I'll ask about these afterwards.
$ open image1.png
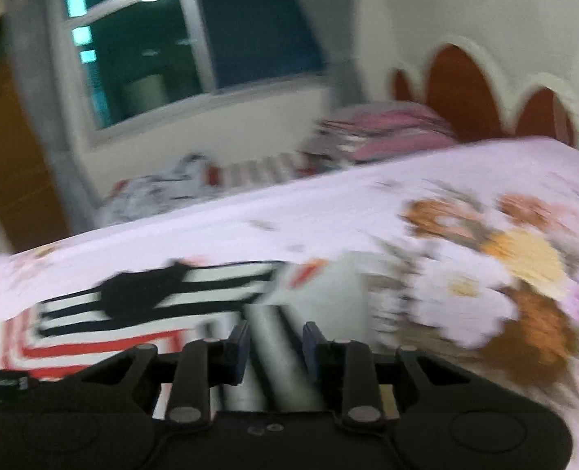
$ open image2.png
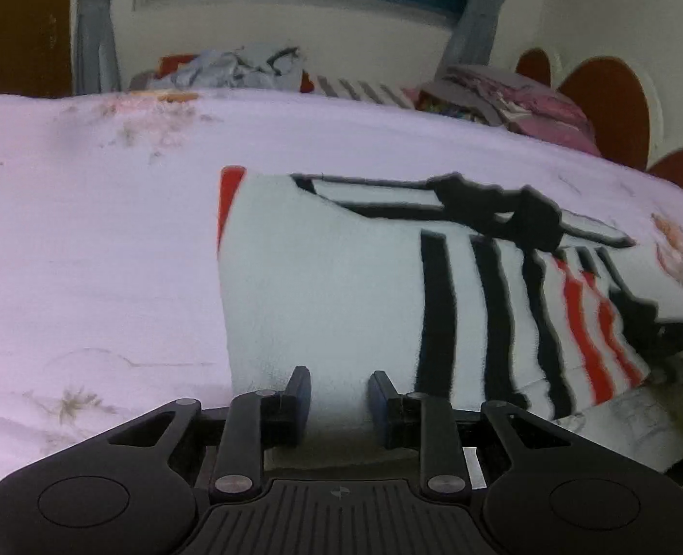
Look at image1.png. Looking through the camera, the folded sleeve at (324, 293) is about 316 mm away.
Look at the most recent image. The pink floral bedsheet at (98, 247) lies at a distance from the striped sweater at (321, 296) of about 145 mm.
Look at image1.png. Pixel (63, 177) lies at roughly 1597 mm from the camera.
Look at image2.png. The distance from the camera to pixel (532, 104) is 972 mm.
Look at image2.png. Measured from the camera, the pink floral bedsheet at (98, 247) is 191 mm away.
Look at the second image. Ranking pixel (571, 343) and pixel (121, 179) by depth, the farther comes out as pixel (121, 179).
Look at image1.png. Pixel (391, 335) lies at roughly 258 mm from the camera.
